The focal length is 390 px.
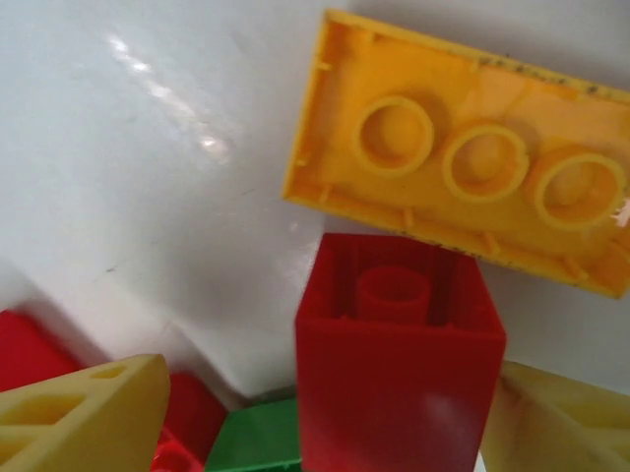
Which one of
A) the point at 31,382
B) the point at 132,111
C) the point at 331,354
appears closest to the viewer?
the point at 331,354

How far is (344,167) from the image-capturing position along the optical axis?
0.07m

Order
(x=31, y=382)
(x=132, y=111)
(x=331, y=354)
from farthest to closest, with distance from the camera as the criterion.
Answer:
1. (x=31, y=382)
2. (x=132, y=111)
3. (x=331, y=354)

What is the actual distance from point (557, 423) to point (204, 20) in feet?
0.30

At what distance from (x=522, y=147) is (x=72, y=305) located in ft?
0.39

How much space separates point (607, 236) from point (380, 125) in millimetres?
44

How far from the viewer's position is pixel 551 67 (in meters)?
0.07

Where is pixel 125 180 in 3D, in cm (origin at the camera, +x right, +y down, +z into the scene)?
(-4.3, -1.3, 8.9)

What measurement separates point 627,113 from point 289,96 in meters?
0.06

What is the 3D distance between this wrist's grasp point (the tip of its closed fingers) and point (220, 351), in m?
0.03

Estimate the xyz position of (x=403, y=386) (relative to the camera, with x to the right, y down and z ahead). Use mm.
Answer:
(14, 24, 62)

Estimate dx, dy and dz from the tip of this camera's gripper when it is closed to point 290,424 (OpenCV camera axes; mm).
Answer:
(-7, 16, 7)

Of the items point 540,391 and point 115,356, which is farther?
point 115,356

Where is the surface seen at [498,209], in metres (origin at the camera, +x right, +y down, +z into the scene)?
(0.032, -0.004, 0.066)

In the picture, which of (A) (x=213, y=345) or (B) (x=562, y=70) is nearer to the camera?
(B) (x=562, y=70)

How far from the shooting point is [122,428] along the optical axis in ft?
0.24

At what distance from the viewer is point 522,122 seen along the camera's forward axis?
0.06 meters

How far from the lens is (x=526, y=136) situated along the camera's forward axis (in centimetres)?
6.1

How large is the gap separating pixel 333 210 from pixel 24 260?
3.59 inches

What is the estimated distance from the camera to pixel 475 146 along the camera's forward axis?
6.3 cm

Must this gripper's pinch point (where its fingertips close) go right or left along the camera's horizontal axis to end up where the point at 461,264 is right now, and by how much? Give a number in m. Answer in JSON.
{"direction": "right", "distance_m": 0.028}

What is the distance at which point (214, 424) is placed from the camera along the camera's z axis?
110 mm

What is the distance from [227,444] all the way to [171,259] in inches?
2.03

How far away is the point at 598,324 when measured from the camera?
8.5 cm

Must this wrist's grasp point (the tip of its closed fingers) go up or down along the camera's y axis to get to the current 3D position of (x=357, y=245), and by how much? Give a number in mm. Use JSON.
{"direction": "up", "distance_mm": 32}

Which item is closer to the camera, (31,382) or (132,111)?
(132,111)

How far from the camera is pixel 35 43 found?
7.8cm
